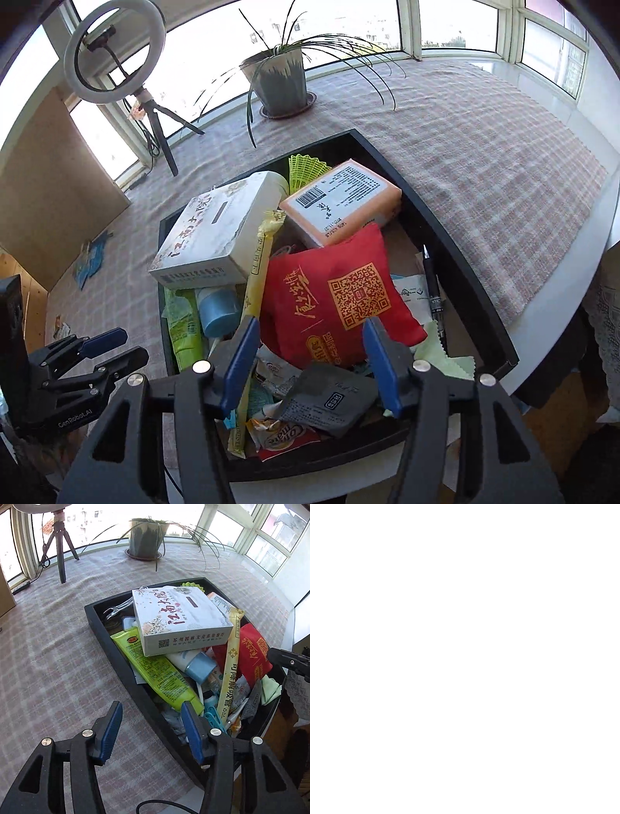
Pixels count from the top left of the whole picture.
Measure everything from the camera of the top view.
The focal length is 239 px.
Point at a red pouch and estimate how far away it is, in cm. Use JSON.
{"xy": [332, 298], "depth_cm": 15.7}
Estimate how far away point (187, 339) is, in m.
0.196
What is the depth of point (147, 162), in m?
0.497
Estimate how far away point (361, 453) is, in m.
0.138
